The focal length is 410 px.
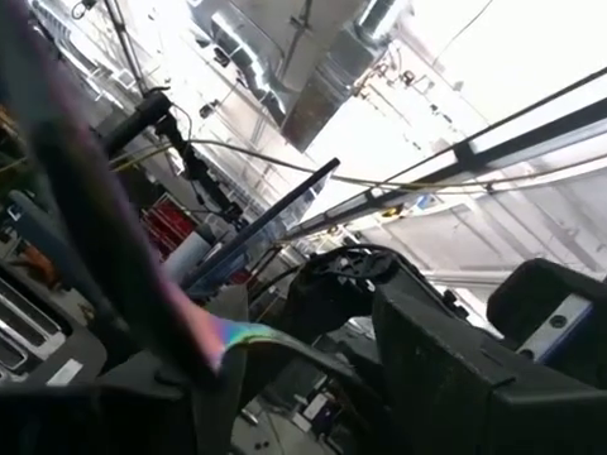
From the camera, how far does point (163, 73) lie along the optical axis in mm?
4155

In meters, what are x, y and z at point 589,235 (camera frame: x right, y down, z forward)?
(1.971, 0.057, 2.955)

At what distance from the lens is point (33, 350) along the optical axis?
314 millimetres

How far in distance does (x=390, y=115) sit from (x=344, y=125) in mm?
488

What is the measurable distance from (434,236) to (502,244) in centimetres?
70.6

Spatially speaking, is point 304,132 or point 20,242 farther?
point 304,132

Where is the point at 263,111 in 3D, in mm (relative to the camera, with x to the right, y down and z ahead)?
(-423, -1206, 4265)

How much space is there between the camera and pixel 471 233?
380.4 centimetres

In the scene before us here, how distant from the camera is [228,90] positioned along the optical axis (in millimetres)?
4234

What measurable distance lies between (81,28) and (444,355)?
4993 mm

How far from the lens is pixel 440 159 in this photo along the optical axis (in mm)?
2288

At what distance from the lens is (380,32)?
103.98 inches

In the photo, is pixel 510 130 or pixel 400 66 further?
pixel 400 66

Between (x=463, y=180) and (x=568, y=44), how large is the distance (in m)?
0.826

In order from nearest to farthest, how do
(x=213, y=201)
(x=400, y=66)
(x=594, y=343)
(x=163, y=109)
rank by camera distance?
(x=594, y=343) → (x=163, y=109) → (x=213, y=201) → (x=400, y=66)

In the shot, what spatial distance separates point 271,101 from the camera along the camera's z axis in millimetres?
3906

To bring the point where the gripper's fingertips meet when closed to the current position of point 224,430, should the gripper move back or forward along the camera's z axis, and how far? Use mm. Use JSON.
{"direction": "back", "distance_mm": 33}

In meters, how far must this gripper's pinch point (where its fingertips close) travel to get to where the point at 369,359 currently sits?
0.048

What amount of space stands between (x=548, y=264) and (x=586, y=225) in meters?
3.298

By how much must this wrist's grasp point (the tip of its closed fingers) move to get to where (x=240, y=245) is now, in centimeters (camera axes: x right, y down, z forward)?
(-13.4, 1.8, 73.6)

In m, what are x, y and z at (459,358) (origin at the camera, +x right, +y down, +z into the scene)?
(0.025, 0.021, 0.068)

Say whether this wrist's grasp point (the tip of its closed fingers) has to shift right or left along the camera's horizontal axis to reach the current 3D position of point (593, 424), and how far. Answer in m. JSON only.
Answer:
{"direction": "right", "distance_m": 0.027}

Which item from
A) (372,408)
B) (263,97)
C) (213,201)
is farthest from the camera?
(263,97)

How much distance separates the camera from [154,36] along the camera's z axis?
3981 mm

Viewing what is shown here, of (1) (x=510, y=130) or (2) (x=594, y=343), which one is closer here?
(2) (x=594, y=343)

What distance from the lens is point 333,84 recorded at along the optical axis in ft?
10.412

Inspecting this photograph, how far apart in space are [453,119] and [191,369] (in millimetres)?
3152
